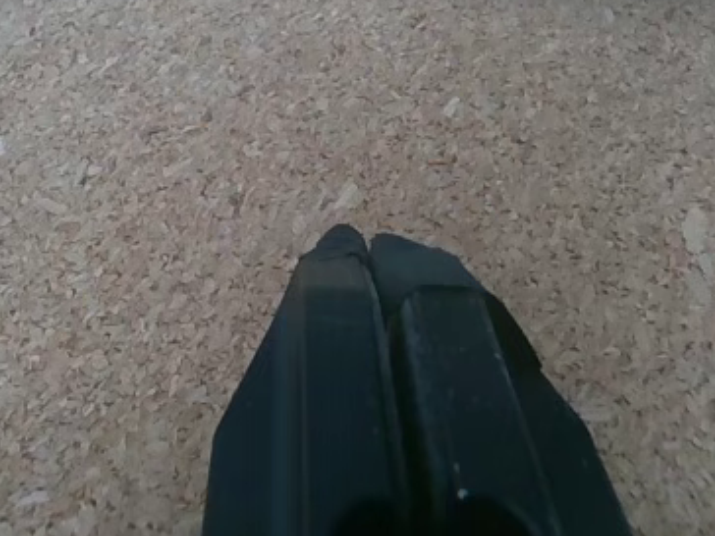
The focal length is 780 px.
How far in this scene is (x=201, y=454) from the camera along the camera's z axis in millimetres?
97

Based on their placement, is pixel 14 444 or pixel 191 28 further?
pixel 191 28

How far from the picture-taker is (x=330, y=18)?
0.147 meters

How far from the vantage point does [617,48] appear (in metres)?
0.138

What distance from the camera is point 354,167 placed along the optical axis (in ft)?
0.407

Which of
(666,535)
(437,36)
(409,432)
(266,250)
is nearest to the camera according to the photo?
(409,432)

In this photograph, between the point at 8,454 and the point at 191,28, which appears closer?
the point at 8,454

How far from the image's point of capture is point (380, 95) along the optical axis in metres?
0.134

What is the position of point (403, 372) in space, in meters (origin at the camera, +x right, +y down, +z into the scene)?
(0.004, 0.009, 0.073)

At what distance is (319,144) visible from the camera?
12.7cm

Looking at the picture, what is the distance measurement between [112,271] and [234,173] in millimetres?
25

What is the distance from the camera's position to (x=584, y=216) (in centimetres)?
11.7

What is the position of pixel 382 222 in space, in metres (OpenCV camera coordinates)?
(0.004, -0.007, 0.118)

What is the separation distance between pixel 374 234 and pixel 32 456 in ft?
0.183

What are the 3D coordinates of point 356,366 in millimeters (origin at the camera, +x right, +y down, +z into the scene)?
(0, 9, 71)

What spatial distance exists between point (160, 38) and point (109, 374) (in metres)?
0.072

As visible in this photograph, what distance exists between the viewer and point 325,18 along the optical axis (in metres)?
0.147

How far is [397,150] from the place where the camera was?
0.126 metres

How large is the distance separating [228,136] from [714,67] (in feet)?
0.277

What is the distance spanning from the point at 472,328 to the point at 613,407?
3.3 cm

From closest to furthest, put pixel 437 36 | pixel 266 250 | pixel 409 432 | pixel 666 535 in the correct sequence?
pixel 409 432, pixel 666 535, pixel 266 250, pixel 437 36

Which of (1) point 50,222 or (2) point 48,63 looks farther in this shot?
(2) point 48,63
